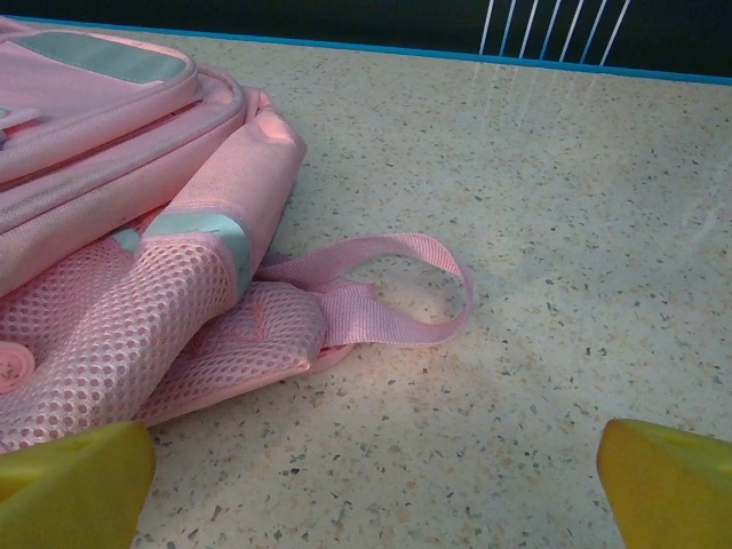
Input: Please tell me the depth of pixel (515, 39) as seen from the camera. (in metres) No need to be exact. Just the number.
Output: 0.40
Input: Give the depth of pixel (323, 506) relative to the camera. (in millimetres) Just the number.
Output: 148
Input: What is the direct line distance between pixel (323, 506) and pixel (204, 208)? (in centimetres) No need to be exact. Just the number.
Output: 11
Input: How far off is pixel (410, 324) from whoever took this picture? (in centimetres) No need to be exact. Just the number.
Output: 19
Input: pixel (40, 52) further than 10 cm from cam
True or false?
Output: true
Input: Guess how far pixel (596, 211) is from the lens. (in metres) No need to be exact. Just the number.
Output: 0.25
